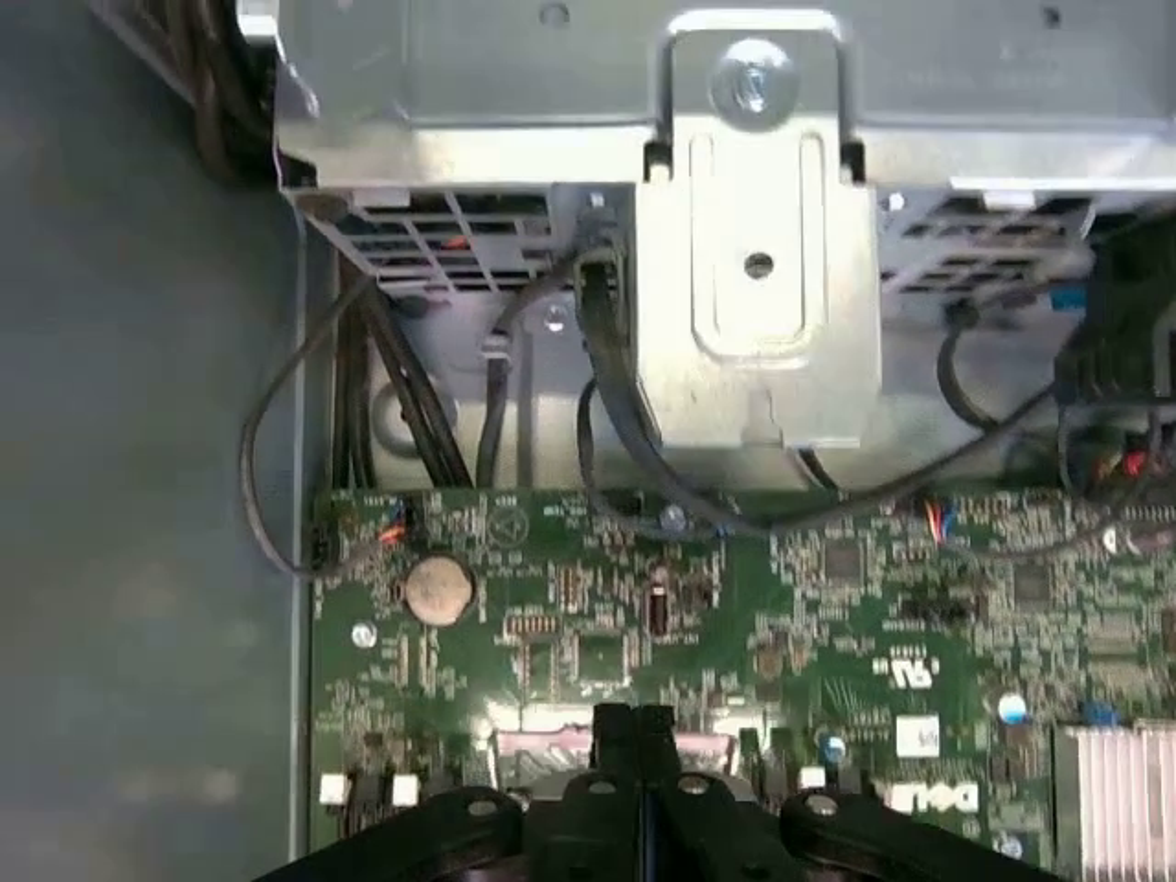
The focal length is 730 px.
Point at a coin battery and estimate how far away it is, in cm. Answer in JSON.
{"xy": [438, 590], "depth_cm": 21.7}
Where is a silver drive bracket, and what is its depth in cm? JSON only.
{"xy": [754, 239], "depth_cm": 14.4}
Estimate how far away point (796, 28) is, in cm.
14.5
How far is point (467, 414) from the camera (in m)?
0.241
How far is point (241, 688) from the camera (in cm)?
18.3
